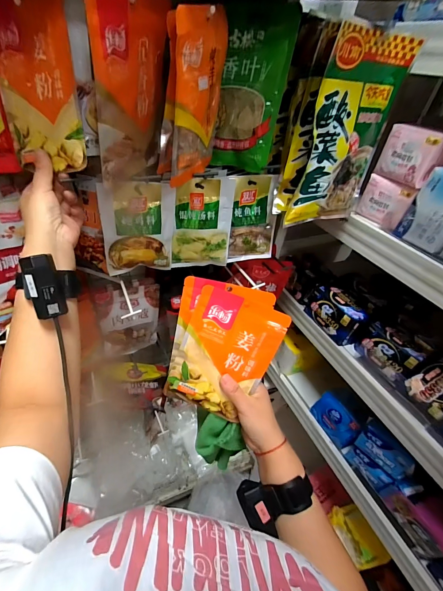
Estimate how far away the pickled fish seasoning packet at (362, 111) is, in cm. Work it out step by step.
Edge pixels: (366, 24), (295, 225)
True span: about 35.9 cm
Span in the image = sqrt((366 - 295)^2 + (225 - 24)^2) = 213 px
Focal length: about 280 px
Depth = focal length * true span / span in the image = 280 * 35.9 / 213 = 47.2 cm
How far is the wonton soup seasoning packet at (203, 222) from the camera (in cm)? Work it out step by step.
Edge pixels: (205, 177), (199, 266)
True span: about 17.2 cm
Span in the image = sqrt((205 - 199)^2 + (266 - 177)^2) = 89 px
Depth = focal length * true span / span in the image = 280 * 17.2 / 89 = 54.1 cm
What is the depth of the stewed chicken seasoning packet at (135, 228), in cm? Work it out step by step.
Edge pixels: (127, 181), (127, 272)
True span: about 16.8 cm
Span in the image = 272 - 181 = 91 px
Depth = focal length * true span / span in the image = 280 * 16.8 / 91 = 51.7 cm
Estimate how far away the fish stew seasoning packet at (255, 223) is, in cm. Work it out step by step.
Edge pixels: (256, 175), (249, 259)
True span: about 17.2 cm
Span in the image = sqrt((256 - 249)^2 + (259 - 175)^2) = 84 px
Depth = focal length * true span / span in the image = 280 * 17.2 / 84 = 57.3 cm
